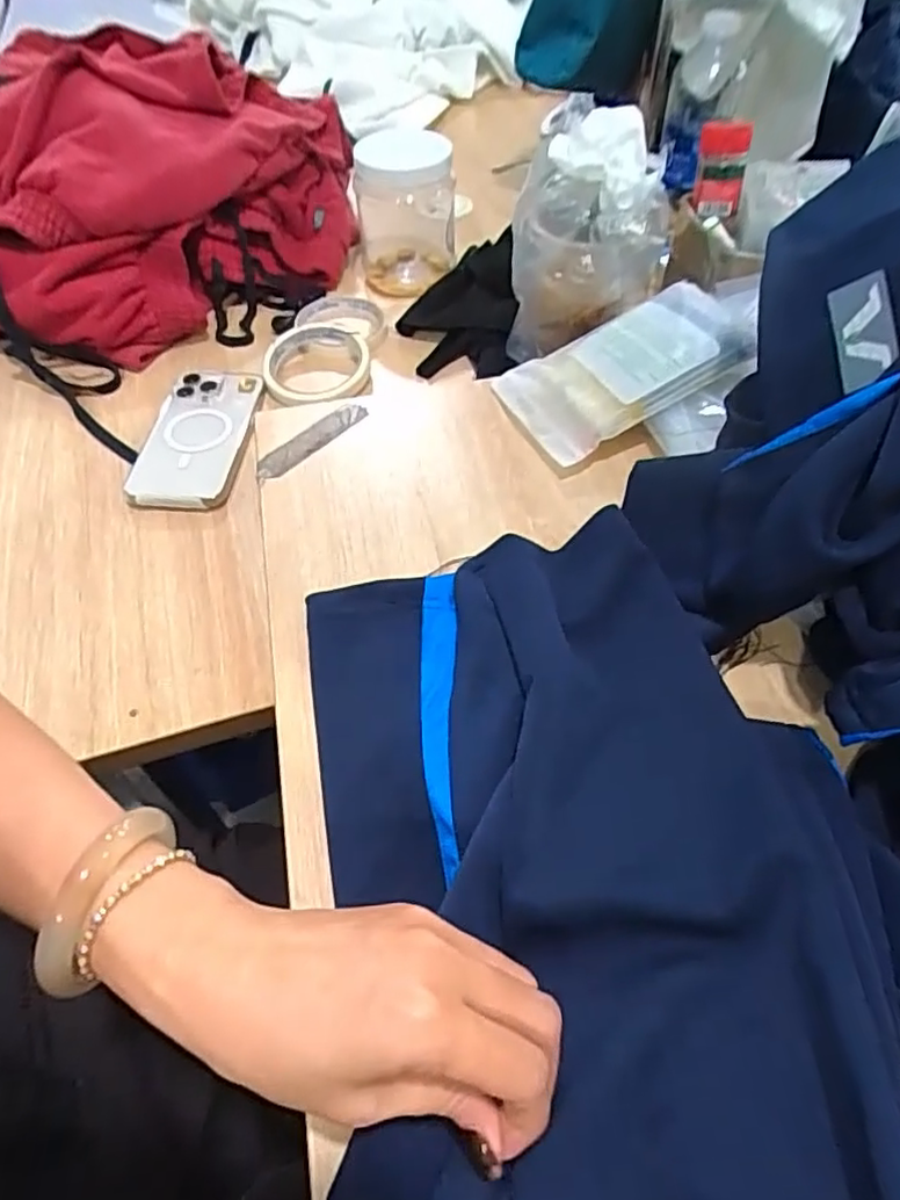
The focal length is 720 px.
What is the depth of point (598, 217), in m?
0.511
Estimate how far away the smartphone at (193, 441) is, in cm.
59.5
